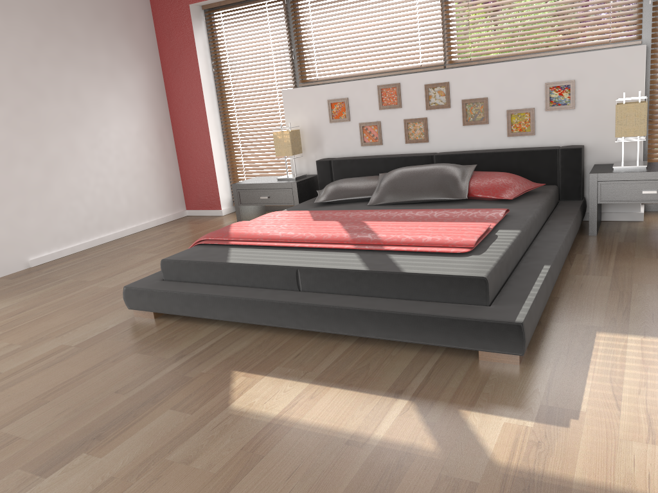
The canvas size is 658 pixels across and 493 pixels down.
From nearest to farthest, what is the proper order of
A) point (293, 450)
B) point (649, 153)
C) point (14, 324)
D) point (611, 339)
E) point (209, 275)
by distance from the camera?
point (293, 450) → point (611, 339) → point (209, 275) → point (14, 324) → point (649, 153)

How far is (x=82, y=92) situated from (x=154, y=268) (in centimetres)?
197

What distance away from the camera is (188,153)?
6046mm

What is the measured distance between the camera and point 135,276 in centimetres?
408

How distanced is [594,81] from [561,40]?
0.53 metres

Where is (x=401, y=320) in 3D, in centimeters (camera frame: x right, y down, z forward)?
(31, 31, 240)

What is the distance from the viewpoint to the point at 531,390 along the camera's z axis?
80.4 inches

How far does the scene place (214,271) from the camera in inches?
120

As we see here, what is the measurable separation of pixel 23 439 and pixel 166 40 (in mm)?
4659

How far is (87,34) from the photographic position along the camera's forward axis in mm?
5122

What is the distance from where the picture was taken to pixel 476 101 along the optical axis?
173 inches

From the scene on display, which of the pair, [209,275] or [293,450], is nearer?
[293,450]

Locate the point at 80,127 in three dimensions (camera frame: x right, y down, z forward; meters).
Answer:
(-2.22, -1.06, 5.09)

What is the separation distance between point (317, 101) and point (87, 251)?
2.44m

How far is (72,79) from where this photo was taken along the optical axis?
5.01m

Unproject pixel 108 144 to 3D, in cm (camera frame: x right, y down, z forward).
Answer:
(-207, -96, 536)

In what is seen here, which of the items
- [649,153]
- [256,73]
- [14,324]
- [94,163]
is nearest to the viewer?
[14,324]

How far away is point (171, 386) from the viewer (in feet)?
7.81

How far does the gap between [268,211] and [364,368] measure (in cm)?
383

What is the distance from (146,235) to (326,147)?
1.93 metres

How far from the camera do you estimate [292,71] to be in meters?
5.39

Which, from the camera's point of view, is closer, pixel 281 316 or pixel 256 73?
pixel 281 316

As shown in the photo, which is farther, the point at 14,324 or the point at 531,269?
the point at 14,324
